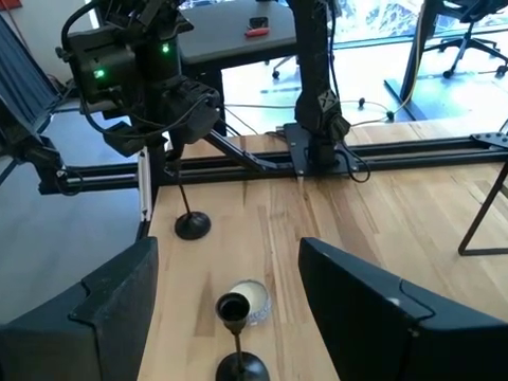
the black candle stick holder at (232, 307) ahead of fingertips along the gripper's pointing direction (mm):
182
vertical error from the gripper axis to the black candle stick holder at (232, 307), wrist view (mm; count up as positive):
-170
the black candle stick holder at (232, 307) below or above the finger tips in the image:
below
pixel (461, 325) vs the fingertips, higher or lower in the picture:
lower
